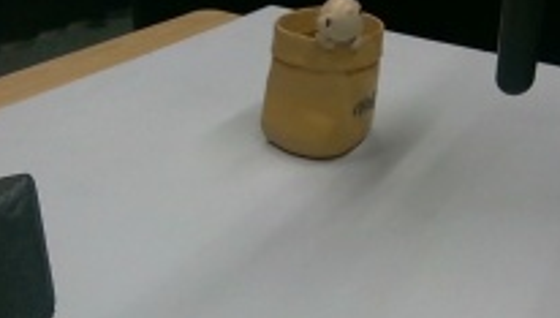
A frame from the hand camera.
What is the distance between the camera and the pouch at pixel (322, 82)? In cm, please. about 36.7cm
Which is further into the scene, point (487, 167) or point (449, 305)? point (487, 167)
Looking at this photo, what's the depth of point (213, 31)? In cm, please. about 62.5cm
